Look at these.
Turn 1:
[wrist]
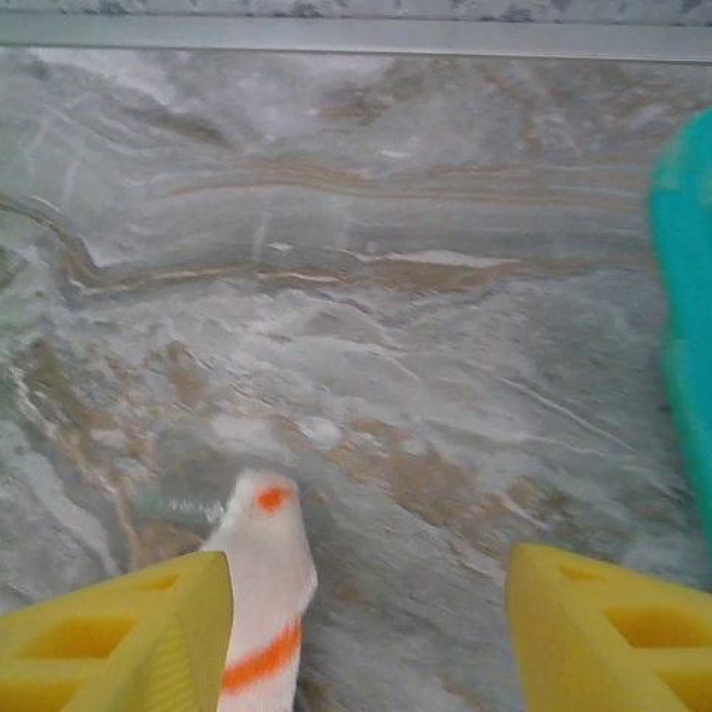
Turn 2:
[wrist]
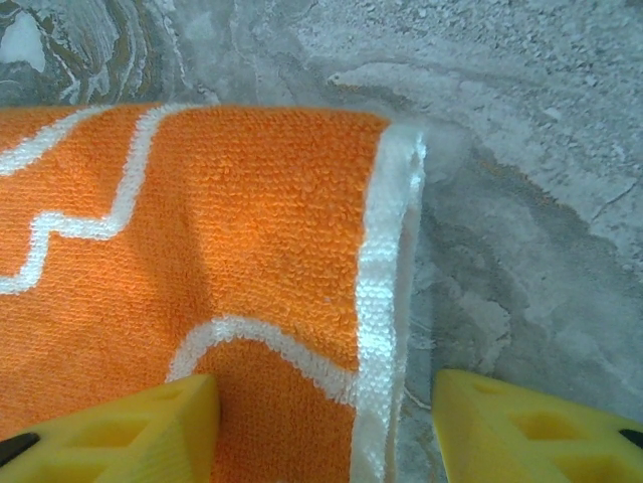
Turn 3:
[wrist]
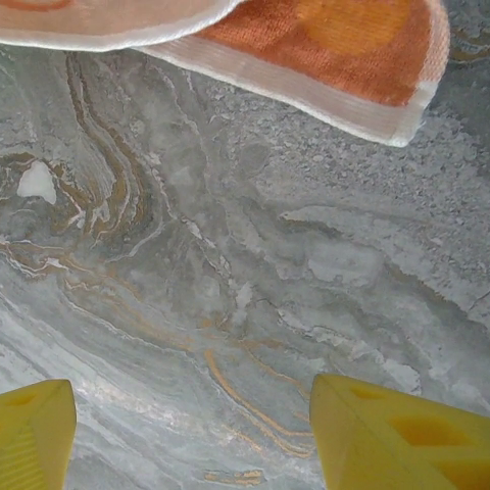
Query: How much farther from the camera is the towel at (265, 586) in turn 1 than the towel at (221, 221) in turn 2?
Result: 9.6 cm
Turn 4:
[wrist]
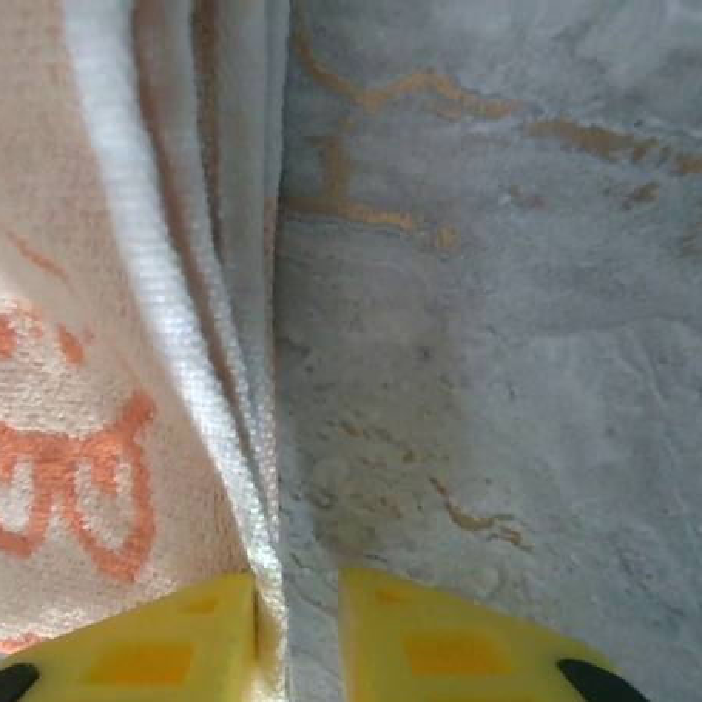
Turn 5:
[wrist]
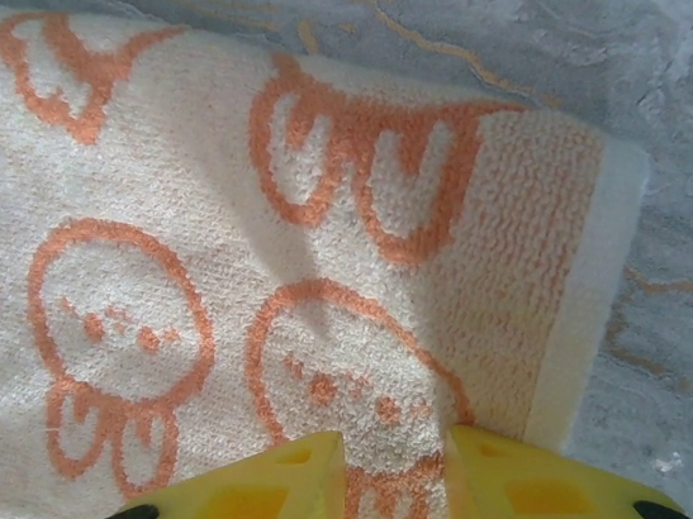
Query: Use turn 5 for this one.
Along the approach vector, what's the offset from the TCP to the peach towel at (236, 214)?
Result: 2.7 cm
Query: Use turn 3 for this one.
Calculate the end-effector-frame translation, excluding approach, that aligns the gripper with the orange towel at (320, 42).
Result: 4.6 cm to the right, 7.7 cm up
